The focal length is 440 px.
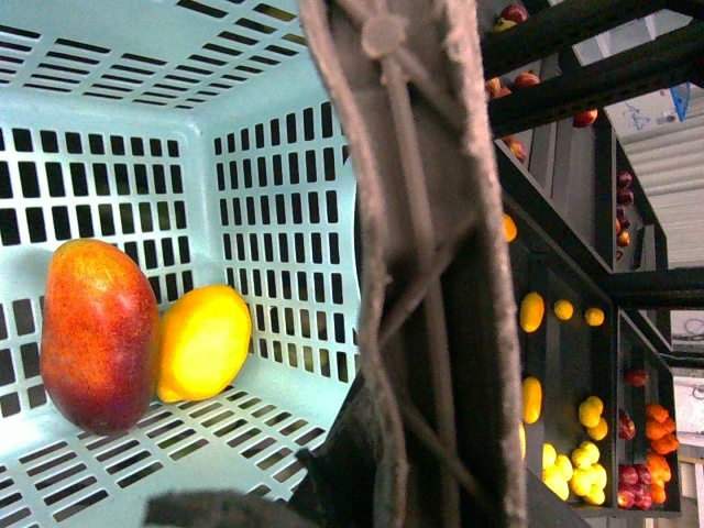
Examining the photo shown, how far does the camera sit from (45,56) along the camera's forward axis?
0.680ft

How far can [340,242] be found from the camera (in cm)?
27.3

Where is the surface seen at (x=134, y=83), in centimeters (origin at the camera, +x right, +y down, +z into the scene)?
(-12.6, -10.9, 25.3)

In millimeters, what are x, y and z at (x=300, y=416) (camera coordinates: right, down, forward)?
(-34, 99, 298)

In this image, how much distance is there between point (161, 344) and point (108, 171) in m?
0.119

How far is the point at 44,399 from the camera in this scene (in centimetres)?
26.6

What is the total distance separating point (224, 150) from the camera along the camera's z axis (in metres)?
0.319

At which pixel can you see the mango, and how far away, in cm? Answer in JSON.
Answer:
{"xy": [99, 333], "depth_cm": 22.8}

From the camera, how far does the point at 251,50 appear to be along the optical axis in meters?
0.229

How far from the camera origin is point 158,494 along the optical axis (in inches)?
8.54

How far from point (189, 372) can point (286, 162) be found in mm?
152

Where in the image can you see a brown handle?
[429,276]

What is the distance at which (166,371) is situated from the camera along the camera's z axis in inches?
11.17

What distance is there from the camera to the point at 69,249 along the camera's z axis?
0.231m

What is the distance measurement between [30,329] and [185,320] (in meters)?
0.087

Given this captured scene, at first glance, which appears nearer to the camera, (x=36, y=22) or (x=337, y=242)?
(x=36, y=22)

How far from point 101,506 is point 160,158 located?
0.220 meters

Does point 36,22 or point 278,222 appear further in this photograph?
point 278,222
